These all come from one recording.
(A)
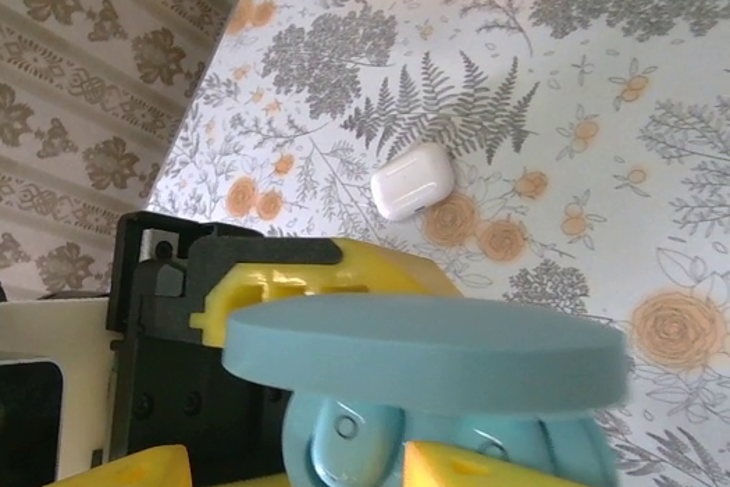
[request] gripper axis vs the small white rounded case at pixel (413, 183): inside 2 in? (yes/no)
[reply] no
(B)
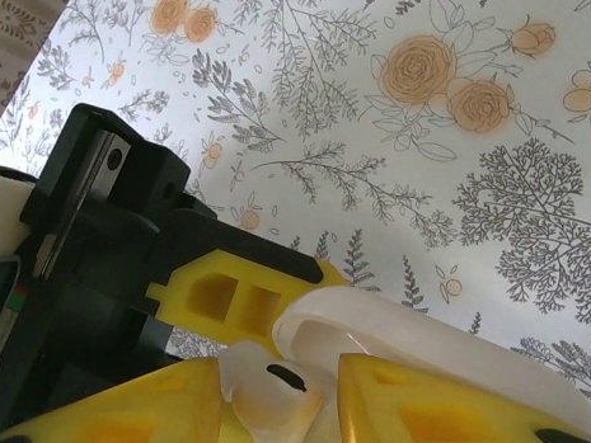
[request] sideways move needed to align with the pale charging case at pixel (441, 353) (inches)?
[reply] 1.1 in right or so.
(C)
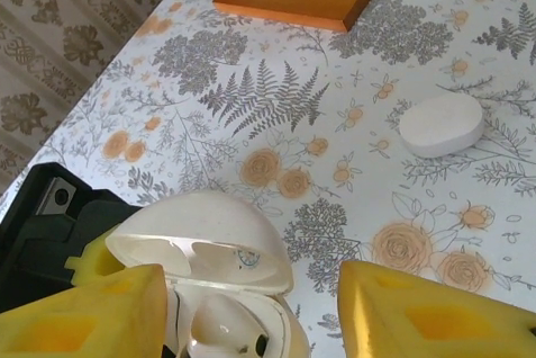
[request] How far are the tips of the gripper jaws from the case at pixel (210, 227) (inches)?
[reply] approx 0.6 in
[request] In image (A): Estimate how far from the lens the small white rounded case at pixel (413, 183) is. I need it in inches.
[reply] Somewhere near 14.9 in.
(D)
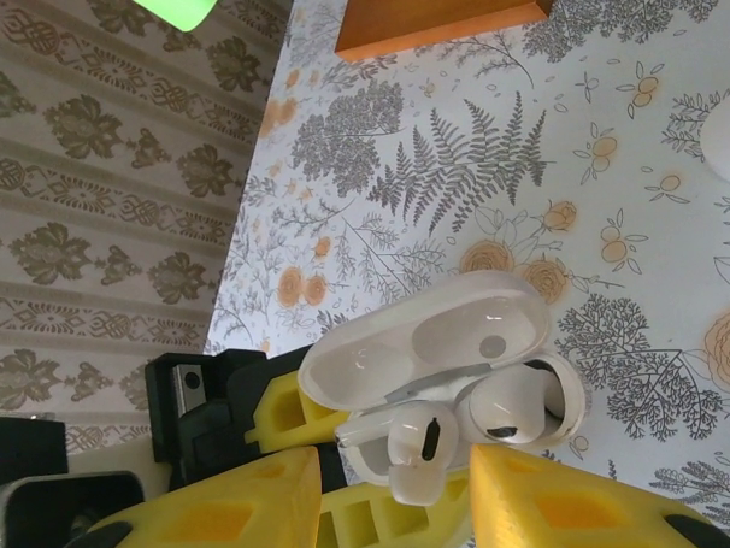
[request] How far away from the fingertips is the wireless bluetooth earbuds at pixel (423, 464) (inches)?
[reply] 0.5 in in a straight line.
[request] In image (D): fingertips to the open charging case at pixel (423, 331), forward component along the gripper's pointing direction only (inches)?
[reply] 0.7 in in the pointing direction.
